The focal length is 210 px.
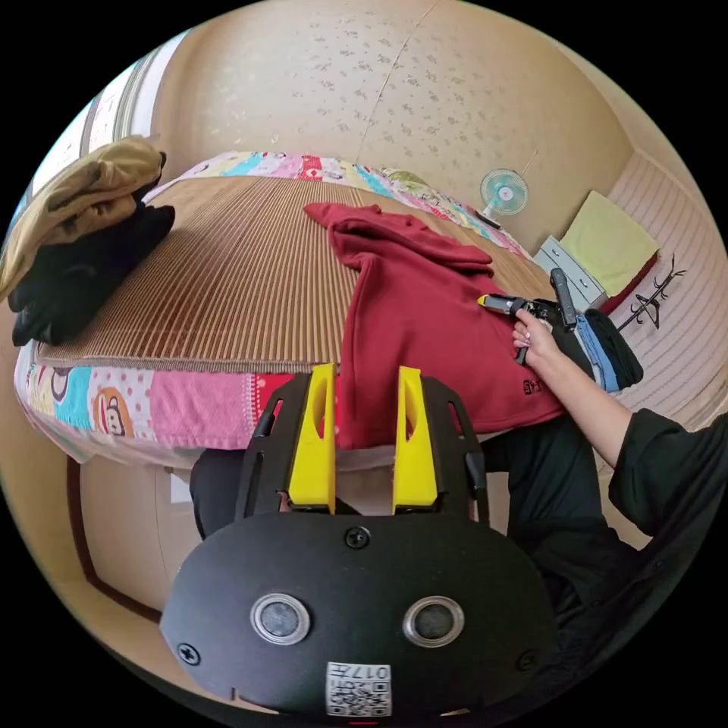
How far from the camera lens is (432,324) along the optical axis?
0.341 metres

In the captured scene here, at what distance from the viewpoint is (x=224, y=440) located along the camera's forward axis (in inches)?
8.07

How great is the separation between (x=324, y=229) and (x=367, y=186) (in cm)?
76.3

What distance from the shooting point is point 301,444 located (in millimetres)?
77

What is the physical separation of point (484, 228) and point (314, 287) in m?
1.554

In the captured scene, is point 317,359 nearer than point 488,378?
Yes

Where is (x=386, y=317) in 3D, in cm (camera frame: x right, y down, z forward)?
(3.0, -8.2, 31.3)

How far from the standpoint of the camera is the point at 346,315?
28.4 centimetres

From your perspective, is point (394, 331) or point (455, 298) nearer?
point (394, 331)

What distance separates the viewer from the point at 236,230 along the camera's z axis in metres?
0.373

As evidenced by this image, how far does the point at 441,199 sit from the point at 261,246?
65.49 inches

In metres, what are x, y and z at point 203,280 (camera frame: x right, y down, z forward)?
(-0.268, -0.150, 0.273)

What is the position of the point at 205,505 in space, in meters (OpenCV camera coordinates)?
(-0.176, 0.145, 0.166)

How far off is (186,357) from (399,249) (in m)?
0.427

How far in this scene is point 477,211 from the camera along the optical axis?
57.72 inches

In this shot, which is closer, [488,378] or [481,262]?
[488,378]

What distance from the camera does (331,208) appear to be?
0.436 metres

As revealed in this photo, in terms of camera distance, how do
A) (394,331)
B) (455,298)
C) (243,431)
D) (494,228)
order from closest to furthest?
(243,431) → (394,331) → (455,298) → (494,228)

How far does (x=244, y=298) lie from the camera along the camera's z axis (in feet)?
0.916

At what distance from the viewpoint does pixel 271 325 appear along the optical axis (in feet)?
0.871

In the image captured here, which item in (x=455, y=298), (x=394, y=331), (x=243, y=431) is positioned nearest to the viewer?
(x=243, y=431)
